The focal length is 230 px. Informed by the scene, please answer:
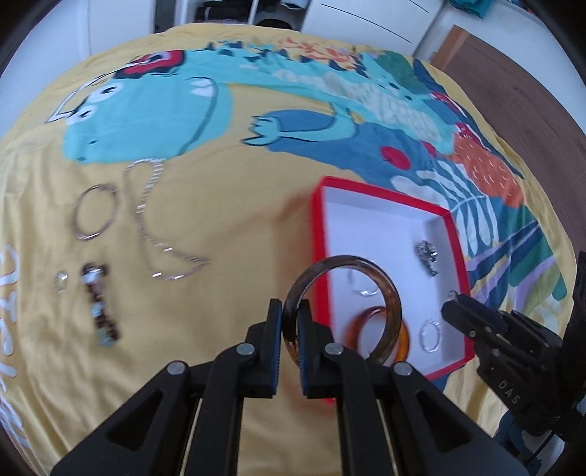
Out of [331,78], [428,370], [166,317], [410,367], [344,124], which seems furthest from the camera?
[331,78]

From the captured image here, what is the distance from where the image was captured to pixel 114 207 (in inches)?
7.41

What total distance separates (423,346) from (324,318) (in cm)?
14.8

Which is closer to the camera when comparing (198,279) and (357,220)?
(198,279)

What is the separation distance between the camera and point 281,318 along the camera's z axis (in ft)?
0.35

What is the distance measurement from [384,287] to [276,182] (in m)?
0.17

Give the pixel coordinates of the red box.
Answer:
(319, 234)

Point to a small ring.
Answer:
(60, 282)

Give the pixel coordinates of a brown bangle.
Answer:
(388, 293)

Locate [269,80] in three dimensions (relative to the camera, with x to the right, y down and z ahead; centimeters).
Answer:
(-4.0, -32.5, 34.9)

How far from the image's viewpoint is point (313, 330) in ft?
0.30

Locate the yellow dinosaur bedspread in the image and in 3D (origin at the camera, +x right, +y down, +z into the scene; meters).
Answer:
(227, 205), at (-0.063, -0.042, 0.219)

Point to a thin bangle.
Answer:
[95,216]

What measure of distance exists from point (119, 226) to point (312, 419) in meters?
0.26

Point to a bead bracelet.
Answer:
(101, 311)

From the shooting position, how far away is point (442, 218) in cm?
26.8

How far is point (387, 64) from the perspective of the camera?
595mm

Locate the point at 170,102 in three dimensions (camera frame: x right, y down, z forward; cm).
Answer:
(-19.5, -23.6, 27.3)

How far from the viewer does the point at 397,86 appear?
0.56m

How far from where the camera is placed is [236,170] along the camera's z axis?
239mm

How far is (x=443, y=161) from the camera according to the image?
1.275 feet

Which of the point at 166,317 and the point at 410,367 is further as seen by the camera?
the point at 166,317

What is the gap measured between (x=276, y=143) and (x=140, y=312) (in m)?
0.25
